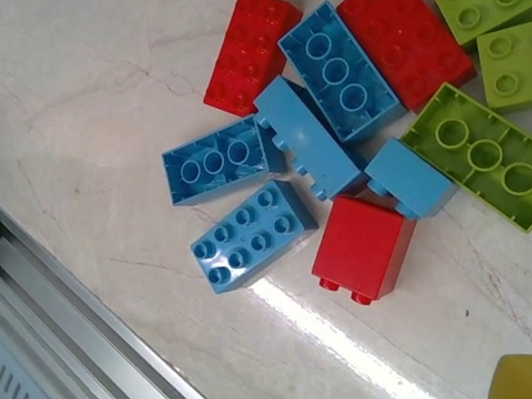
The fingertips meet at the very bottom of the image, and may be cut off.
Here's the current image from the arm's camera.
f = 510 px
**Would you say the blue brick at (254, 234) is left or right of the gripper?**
Right, that's it.

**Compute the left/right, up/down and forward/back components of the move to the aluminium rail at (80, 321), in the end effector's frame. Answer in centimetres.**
The gripper should go 10.6 cm to the left, 16.4 cm down and 21.0 cm forward.

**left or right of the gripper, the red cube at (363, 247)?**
Right, I think.

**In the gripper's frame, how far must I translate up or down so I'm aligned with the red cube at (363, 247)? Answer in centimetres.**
The TCP, moving up or down in the gripper frame to center on the red cube at (363, 247), needs to go 4.7 cm down.

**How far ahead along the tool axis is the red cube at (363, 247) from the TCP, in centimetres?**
Approx. 12.1 cm.

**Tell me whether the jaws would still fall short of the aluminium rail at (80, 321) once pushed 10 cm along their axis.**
yes

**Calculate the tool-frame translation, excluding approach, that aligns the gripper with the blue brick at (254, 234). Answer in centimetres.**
The in-plane displacement from the gripper axis to the blue brick at (254, 234) amounts to 1.1 cm to the right and 6.1 cm down.

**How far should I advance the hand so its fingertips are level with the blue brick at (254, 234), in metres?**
The blue brick at (254, 234): 0.156 m.

